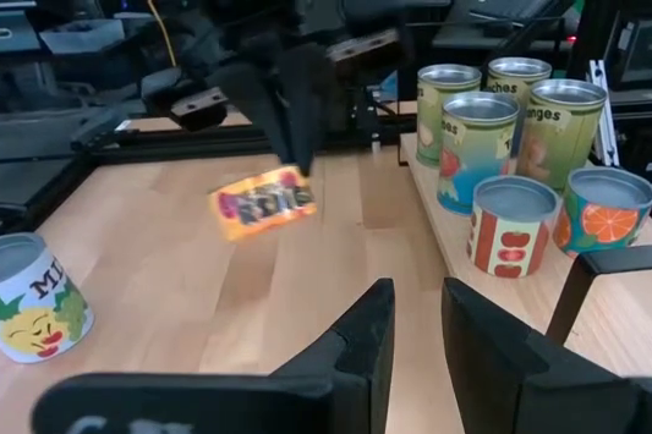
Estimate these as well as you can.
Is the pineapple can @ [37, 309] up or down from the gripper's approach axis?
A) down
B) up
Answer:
A)
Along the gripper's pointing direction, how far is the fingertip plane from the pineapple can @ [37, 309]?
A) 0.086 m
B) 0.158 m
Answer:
B)
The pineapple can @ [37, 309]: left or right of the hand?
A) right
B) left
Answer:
B)
